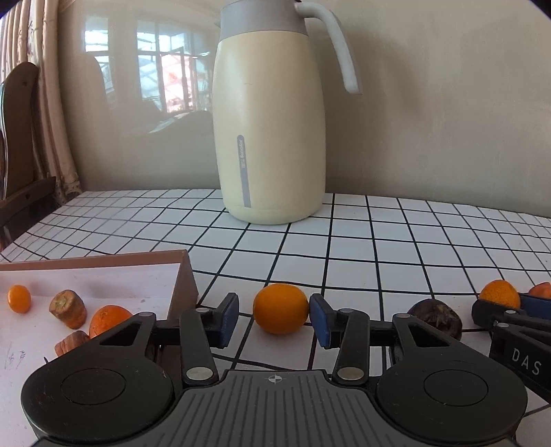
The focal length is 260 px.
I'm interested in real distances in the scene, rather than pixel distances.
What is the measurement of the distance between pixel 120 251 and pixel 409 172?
42.0cm

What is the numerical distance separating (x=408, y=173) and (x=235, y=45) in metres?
0.304

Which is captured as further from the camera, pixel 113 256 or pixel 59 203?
pixel 59 203

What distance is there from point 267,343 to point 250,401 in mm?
117

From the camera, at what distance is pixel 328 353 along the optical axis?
6.01 inches

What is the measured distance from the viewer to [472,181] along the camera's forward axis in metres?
0.325

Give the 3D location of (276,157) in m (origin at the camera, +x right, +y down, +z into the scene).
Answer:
(0.000, -0.082, 0.255)

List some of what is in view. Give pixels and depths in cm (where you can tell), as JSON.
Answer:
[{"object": "small orange fruit", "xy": [19, 298]}, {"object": "tall cream thermos jug", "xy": [270, 138], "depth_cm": 24.5}, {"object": "smooth orange fruit", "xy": [281, 308], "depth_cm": 14.2}, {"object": "cardboard box lid", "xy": [184, 282], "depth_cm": 16.8}, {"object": "mandarin", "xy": [108, 318], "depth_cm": 13.6}, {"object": "wooden chair", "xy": [19, 138]}]

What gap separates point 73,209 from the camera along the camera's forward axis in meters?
0.406

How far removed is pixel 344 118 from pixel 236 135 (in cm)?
18.3

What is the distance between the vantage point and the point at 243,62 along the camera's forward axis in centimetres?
21.3

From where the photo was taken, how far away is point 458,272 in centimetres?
20.3

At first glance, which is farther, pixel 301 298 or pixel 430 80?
pixel 430 80

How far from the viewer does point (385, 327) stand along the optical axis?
9.0 cm

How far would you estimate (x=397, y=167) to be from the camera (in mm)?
355

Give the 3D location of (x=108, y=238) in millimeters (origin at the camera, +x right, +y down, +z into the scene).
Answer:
(-227, 1, 297)

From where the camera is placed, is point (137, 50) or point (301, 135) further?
point (137, 50)

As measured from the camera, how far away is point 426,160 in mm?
336
